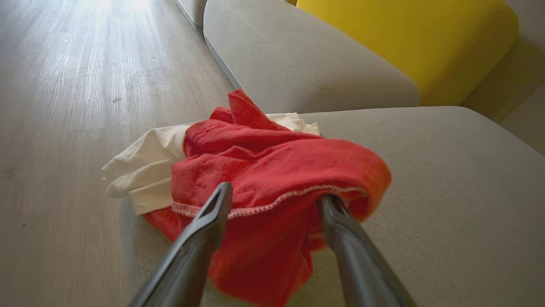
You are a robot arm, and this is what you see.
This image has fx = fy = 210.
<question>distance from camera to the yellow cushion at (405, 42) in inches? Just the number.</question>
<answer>33.2</answer>
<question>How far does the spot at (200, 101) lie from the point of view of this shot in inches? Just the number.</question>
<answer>37.5</answer>
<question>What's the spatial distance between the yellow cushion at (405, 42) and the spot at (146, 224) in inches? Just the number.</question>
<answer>41.7</answer>
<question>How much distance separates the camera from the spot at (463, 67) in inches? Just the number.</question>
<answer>28.9</answer>
